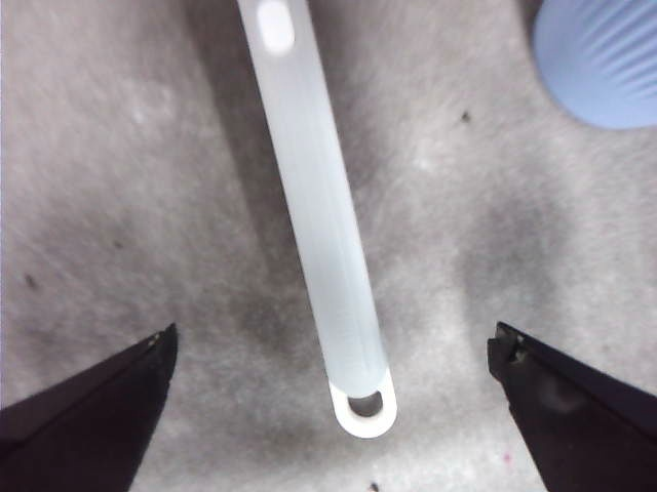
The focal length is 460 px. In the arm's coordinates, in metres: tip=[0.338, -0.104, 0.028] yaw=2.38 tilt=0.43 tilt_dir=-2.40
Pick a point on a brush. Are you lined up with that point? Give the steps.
Brush: at (313, 205)
Spot straight below the gripper: (335, 339)
Offset right in the picture ≈ -0.007 m
Offset up in the picture ≈ 0.039 m
Picture right, in the arm's axes = (cos(yaw), sin(yaw)) = (cos(2.38), sin(2.38)) = (-0.724, 0.690)
Picture up, in the arm's axes = (-sin(yaw), cos(yaw)) = (-0.690, -0.724)
Move = offset right × picture right + offset up × picture up = -0.007 × (-0.724, 0.690) + 0.039 × (-0.690, -0.724) = (-0.022, -0.033) m
Goal = tip + move = (0.338, -0.104) + (-0.022, -0.033) = (0.316, -0.137) m
Distance to move = √((-0.022)² + (-0.033)²) = 0.040 m
Lined up (within 0.02 m)? 0.040 ≥ 0.02, so no
